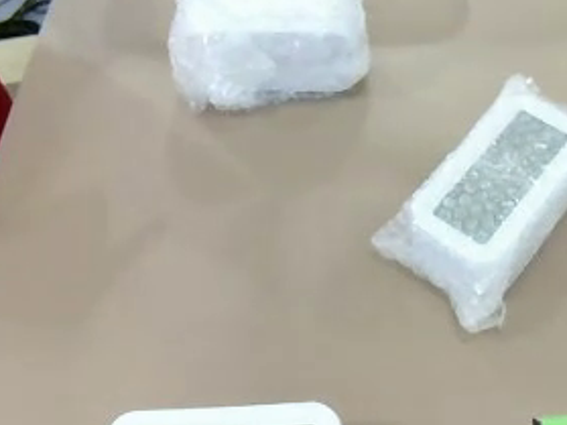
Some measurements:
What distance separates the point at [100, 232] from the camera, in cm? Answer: 54.8 centimeters.
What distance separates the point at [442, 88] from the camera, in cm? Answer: 58.4 centimeters.
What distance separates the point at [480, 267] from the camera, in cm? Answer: 43.3 centimeters.
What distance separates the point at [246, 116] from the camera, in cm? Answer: 59.2 centimeters.
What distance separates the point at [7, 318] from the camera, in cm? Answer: 51.7 centimeters.
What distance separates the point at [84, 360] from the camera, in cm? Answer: 49.0 centimeters.
